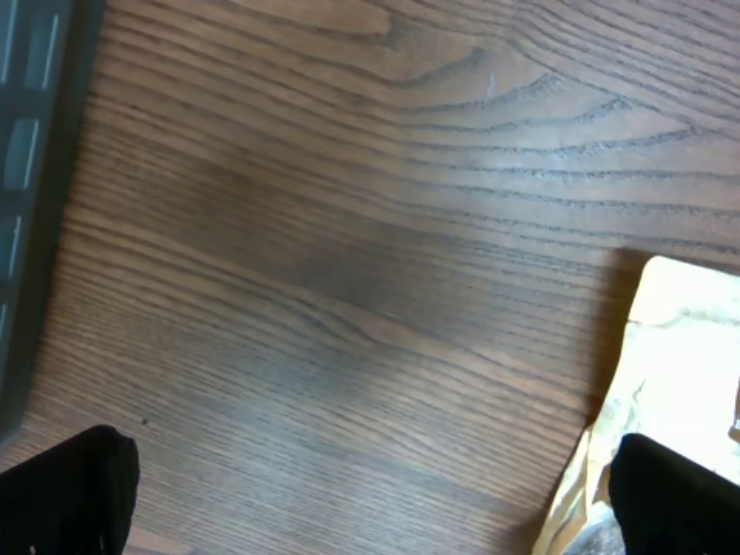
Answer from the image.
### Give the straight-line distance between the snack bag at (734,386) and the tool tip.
Right now, the snack bag at (734,386) is 176 millimetres from the gripper tips.

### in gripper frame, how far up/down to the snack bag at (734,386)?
The gripper's vertical error to the snack bag at (734,386), expressed in its own frame, is 52 millimetres down.

